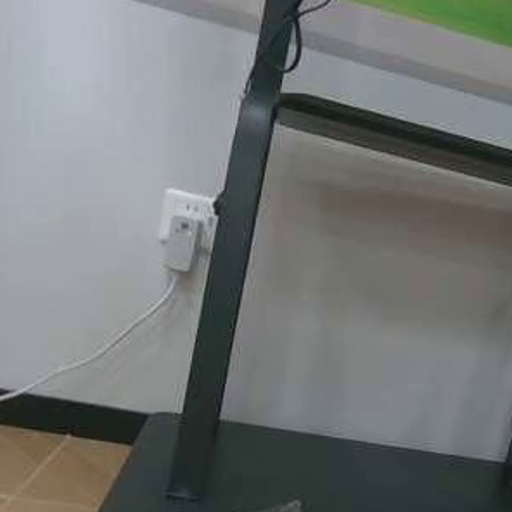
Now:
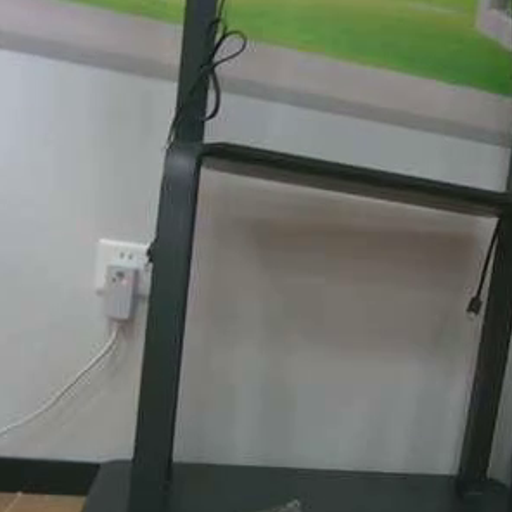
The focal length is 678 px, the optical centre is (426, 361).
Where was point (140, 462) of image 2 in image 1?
[188, 418]
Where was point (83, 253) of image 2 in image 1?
[150, 202]
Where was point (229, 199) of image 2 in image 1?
[300, 159]
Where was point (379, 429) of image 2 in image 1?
[429, 408]
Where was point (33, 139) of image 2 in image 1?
[111, 82]
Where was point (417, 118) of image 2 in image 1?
[499, 89]
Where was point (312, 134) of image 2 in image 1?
[389, 97]
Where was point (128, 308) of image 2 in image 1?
[190, 261]
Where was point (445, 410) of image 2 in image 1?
[498, 395]
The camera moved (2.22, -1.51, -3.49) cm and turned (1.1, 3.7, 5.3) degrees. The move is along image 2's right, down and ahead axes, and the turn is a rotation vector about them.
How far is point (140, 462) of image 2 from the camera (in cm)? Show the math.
Same point in image 1: (188, 418)
Lens distortion: small
Corrected for the turn = (188, 418) rotated by (-1.1, -3.7, -5.3) degrees = (144, 457)
Parallax in y = 457 − 462 = -5 px, too small to triangulate
Depth by eye ≈ 83.8 cm
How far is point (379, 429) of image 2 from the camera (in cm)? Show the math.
Same point in image 1: (429, 408)
Lens distortion: small
Corrected for the turn = (429, 408) rotated by (-1.1, -3.7, -5.3) degrees = (390, 423)
Parallax in x = 390 − 379 = 11 px
Pixels from centre = 390 − 426 = -36 px
Depth = (focal length × move right − pixels from centre × move ahead) ÷ parallax = (678 × 2.22 − (-36) × (-3.49)) ÷ 11 = (1505.16 − 125.64) ÷ 11 = 1379.52 ÷ 11 = 125.4 cm
